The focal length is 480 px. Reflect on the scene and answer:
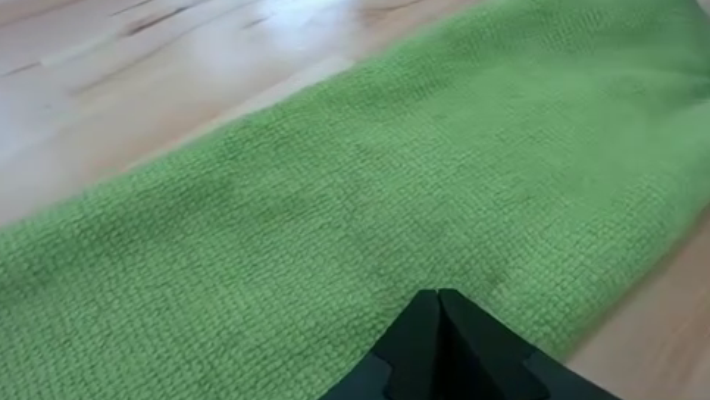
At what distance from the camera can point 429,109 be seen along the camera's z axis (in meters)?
0.15

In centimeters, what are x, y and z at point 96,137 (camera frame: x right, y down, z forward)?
(-8.0, -1.9, 15.6)

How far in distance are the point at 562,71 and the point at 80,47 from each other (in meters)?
0.18

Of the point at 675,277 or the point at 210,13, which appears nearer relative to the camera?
the point at 675,277

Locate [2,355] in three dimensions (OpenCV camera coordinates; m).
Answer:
(-0.077, 0.034, 0.107)

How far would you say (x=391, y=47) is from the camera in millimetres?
161

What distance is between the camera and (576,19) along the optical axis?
159mm

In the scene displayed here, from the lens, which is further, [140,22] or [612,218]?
[140,22]

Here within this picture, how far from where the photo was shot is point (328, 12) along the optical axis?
0.639ft

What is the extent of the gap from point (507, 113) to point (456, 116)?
1.6 cm

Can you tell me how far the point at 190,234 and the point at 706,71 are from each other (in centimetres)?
16.8

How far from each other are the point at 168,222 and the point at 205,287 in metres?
0.02

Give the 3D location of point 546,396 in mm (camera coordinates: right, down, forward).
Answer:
(24, 25, 57)

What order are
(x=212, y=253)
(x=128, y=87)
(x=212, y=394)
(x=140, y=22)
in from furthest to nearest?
(x=140, y=22)
(x=128, y=87)
(x=212, y=253)
(x=212, y=394)

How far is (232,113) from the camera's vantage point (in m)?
0.16

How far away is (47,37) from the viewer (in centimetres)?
19.9

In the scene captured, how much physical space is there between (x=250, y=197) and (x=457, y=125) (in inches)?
2.51

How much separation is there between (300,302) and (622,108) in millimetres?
111

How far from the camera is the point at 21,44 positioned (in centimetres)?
19.8

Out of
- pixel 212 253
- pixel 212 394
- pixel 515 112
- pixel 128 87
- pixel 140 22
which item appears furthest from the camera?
pixel 140 22

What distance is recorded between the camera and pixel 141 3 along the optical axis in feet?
0.68

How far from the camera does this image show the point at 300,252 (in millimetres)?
119

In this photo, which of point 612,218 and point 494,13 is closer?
point 612,218
